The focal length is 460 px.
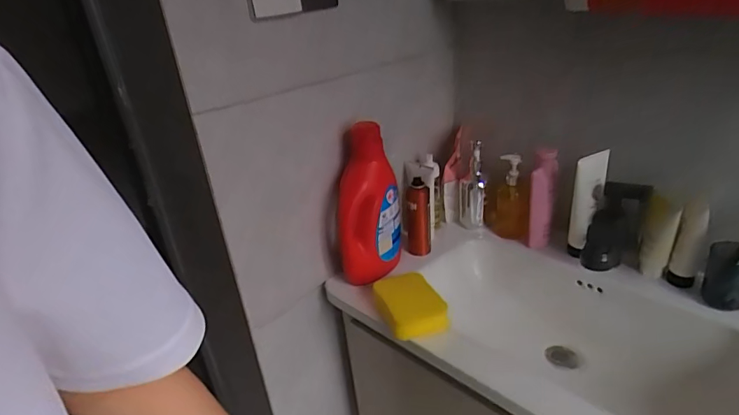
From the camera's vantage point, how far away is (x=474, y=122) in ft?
3.481

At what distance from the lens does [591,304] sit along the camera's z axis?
846 mm

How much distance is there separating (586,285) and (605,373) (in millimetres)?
155

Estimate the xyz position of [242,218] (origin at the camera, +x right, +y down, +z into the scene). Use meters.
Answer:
(-0.207, 0.018, 0.750)

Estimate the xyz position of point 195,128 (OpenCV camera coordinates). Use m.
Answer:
(-0.244, -0.111, 0.645)

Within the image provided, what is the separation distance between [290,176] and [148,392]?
0.446 m

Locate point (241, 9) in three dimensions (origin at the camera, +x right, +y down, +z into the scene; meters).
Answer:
(-0.180, -0.278, 0.644)

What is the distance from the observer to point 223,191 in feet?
2.394

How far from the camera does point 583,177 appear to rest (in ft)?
2.730

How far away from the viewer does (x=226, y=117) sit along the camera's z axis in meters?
0.675

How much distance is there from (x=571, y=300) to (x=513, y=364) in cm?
22.7

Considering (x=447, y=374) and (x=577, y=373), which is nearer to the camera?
(x=447, y=374)

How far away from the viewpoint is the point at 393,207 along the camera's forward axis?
2.820ft

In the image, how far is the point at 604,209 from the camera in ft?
2.716

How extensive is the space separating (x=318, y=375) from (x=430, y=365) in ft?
1.125

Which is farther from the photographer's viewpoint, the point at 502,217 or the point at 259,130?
the point at 502,217

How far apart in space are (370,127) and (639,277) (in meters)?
0.559

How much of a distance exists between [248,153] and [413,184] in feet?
1.101

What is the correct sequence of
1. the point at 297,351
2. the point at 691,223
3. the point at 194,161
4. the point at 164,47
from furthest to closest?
the point at 297,351
the point at 691,223
the point at 194,161
the point at 164,47

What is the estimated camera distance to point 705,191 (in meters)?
0.743

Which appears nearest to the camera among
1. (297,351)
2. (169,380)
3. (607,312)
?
(169,380)

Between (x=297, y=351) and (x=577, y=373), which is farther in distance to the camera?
(x=297, y=351)

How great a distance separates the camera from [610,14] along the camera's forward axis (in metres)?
0.750
